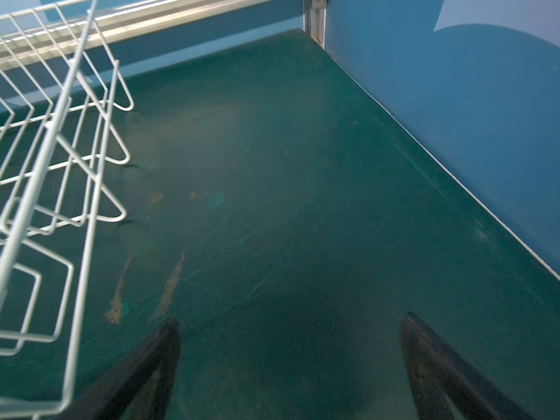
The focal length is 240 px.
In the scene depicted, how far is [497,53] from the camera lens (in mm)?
201

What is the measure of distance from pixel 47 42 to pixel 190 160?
0.25m

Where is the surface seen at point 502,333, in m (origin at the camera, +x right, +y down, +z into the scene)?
(0.165, 0.085, 0.176)

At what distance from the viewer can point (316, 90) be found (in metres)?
0.34

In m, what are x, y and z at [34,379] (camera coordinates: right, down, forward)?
(-0.181, 0.117, 0.188)

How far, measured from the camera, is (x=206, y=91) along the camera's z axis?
35.5 centimetres

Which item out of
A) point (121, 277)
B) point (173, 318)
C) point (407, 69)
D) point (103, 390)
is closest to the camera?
point (103, 390)

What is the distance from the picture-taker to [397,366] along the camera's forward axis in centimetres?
17.2

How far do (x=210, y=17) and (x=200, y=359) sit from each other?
445mm

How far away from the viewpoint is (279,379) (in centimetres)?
17.5

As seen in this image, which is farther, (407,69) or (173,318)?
(407,69)

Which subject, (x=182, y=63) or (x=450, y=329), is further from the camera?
(x=182, y=63)

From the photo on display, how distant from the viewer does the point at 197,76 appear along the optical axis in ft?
1.25

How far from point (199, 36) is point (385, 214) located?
1.339 ft

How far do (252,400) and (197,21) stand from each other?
0.47 meters

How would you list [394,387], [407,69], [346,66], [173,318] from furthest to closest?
1. [346,66]
2. [407,69]
3. [173,318]
4. [394,387]

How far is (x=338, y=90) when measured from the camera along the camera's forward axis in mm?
333

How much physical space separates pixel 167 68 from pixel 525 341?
21.32 inches

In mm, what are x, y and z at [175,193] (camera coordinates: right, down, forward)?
(-116, -19, 263)

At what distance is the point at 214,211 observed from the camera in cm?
24.7

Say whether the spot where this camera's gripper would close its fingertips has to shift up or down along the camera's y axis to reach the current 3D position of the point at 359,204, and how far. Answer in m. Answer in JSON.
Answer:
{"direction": "up", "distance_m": 0.049}

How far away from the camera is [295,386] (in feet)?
0.56

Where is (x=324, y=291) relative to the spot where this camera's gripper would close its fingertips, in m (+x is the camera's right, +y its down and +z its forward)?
(0.036, 0.020, 0.102)

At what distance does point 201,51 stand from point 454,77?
39.8cm

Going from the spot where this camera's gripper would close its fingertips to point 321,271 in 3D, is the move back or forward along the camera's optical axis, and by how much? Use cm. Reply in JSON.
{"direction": "forward", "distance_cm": 11.0}

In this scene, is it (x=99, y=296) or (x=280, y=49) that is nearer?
(x=99, y=296)

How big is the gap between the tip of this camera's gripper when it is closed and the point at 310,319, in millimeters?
103
